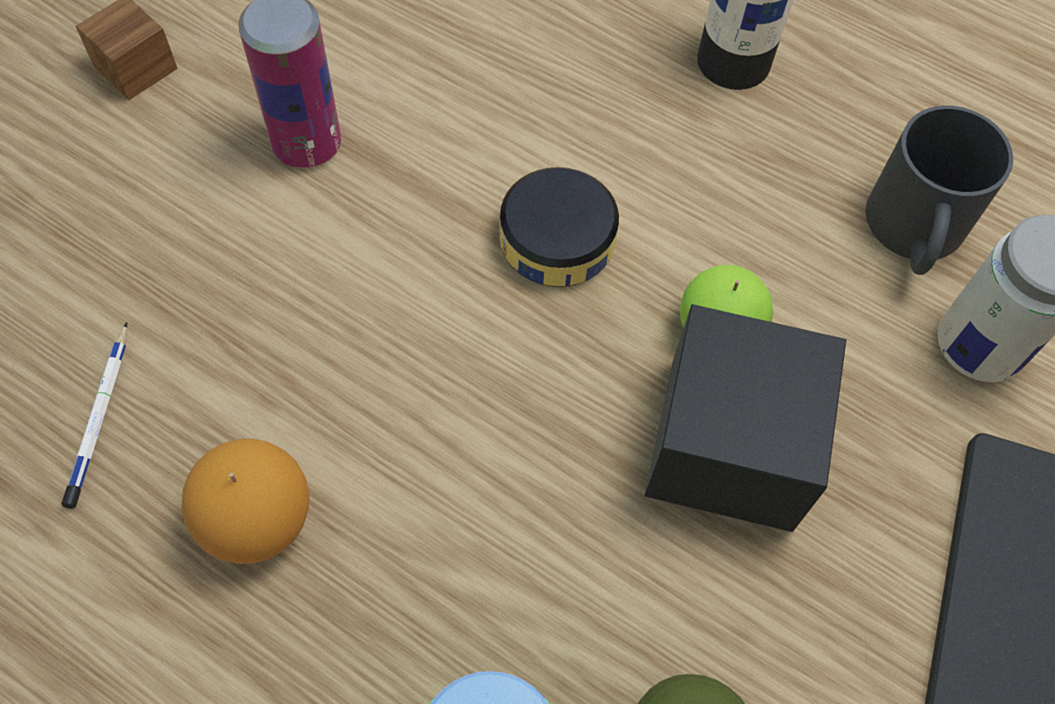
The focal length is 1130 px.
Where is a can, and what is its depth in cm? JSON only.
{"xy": [558, 226], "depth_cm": 79.5}
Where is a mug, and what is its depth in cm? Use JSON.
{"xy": [949, 163], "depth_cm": 83.8}
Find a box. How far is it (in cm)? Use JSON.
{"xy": [747, 419], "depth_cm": 67.8}
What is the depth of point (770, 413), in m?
0.680
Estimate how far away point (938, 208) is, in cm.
76.8
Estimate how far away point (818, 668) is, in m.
0.697
